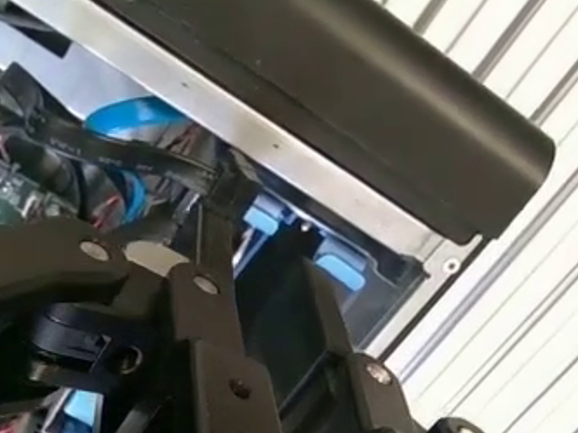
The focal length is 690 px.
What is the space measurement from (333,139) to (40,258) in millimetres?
97

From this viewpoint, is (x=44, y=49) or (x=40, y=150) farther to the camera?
(x=40, y=150)

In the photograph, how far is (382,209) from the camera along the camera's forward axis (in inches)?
7.50

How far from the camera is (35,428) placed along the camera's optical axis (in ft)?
1.005

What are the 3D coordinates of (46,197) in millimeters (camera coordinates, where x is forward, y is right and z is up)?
(331, -119, 10)

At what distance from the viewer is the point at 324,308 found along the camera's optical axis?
14.4 cm

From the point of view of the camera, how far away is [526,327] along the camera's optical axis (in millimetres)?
406

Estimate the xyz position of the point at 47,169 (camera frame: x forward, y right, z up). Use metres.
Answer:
(0.333, -0.118, 0.023)

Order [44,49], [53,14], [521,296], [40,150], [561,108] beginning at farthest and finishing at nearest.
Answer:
[521,296] > [561,108] > [40,150] > [44,49] > [53,14]

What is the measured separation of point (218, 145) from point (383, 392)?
0.289 feet

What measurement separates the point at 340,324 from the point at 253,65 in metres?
0.070

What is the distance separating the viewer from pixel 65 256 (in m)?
0.106

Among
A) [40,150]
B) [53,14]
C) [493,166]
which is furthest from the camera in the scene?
[40,150]

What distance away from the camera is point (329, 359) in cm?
13.1

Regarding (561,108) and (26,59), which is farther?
(561,108)

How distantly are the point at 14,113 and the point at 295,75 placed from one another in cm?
19.0

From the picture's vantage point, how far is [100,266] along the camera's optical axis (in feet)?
0.361

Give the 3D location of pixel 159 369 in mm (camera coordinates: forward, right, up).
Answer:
(103, -20, -24)

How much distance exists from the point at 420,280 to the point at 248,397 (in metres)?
0.120

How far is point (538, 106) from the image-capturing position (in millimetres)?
362

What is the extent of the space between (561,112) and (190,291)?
29.8 centimetres

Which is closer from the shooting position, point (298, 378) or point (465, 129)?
point (298, 378)

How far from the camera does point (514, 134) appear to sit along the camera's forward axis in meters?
0.191
